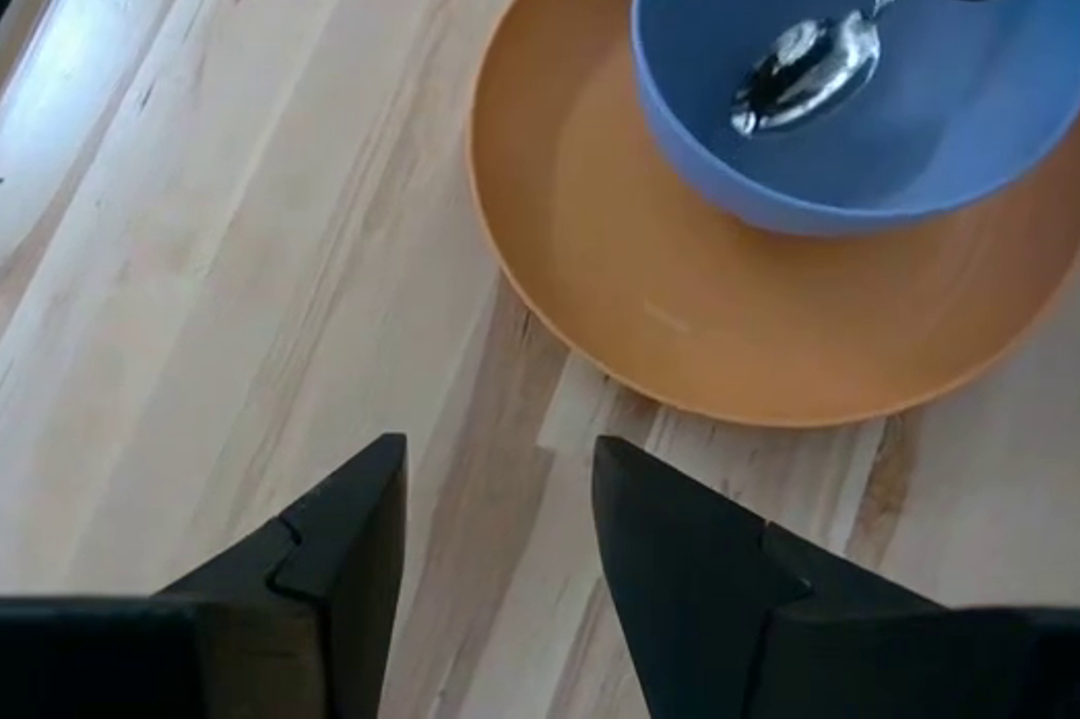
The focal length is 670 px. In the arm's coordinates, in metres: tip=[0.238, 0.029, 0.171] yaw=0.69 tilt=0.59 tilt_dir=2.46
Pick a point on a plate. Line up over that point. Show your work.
Plate: pixel (773, 329)
Spot straight below the gripper: (532, 492)
Gap right in the image ≈ 0.103 m
Gap up in the image ≈ 0.067 m
Image right, in the arm's axes = (cos(yaw), sin(yaw)) = (cos(0.69), sin(0.69)) = (0.771, 0.637)
Image up, in the arm's axes = (-sin(yaw), cos(yaw)) = (-0.637, 0.771)
Move = gap right × image right + gap up × image up = 0.103 × (0.771, 0.637) + 0.067 × (-0.637, 0.771) = (0.037, 0.117) m
New position = tip + move = (0.238, 0.029) + (0.037, 0.117) = (0.275, 0.146) m
Length of the move = √(0.037² + 0.117²) = 0.123 m
Lined up before the move (within 0.02 m)? 0.123 ≥ 0.02, so no
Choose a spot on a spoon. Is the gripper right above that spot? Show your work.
Spoon: pixel (820, 65)
Spot straight below the gripper: (532, 492)
Gap right in the image ≈ 0.123 m
Gap up in the image ≈ 0.169 m
Image right, in the arm's axes = (cos(yaw), sin(yaw)) = (cos(0.69), sin(0.69)) = (0.771, 0.637)
Image up, in the arm's axes = (-sin(yaw), cos(yaw)) = (-0.637, 0.771)
Move = gap right × image right + gap up × image up = 0.123 × (0.771, 0.637) + 0.169 × (-0.637, 0.771) = (-0.013, 0.209) m
New position = tip + move = (0.238, 0.029) + (-0.013, 0.209) = (0.225, 0.238) m
Length of the move = √((-0.013)² + 0.209²) = 0.209 m
Lined up (within 0.02 m)? 0.209 ≥ 0.02, so no
